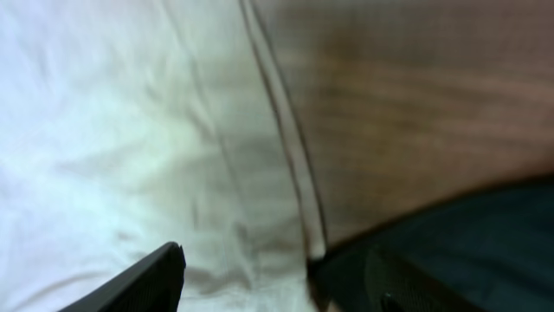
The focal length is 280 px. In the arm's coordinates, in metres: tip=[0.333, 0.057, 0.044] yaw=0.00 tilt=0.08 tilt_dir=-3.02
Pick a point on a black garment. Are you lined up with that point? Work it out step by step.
Black garment: pixel (485, 226)
Going straight down, the gripper lands at: (283, 177)
Gap right in the picture ~ 0.101 m
Gap up in the picture ~ -0.019 m
Picture right, in the arm's axes = (cos(yaw), sin(yaw)) = (cos(0.00), sin(0.00)) = (1.000, 0.000)
Picture up, in the arm's axes = (-sin(yaw), cos(yaw)) = (0.000, 1.000)
Move = gap right * picture right + gap up * picture up = 0.101 * (1.000, 0.000) + (-0.019) * (0.000, 1.000) = (0.101, -0.019) m
Goal = tip + move = (0.333, 0.057) + (0.101, -0.019) = (0.434, 0.038) m
Distance to move = sqrt(0.101**2 + (-0.019)**2) = 0.103 m
Lined up (within 0.02 m)? 0.103 >= 0.02, so no
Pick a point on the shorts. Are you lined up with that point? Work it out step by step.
Shorts: pixel (130, 113)
Going straight down, the gripper lands at: (283, 177)
Gap right in the picture ~ -0.077 m
Gap up in the picture ~ 0.031 m
Picture right, in the arm's axes = (cos(yaw), sin(yaw)) = (cos(0.00), sin(0.00)) = (1.000, 0.000)
Picture up, in the arm's axes = (-sin(yaw), cos(yaw)) = (0.000, 1.000)
Move = gap right * picture right + gap up * picture up = -0.077 * (1.000, 0.000) + 0.031 * (0.000, 1.000) = (-0.077, 0.031) m
Goal = tip + move = (0.333, 0.057) + (-0.077, 0.031) = (0.256, 0.088) m
Distance to move = sqrt((-0.077)**2 + 0.031**2) = 0.083 m
Lined up (within 0.02 m)? 0.083 >= 0.02, so no
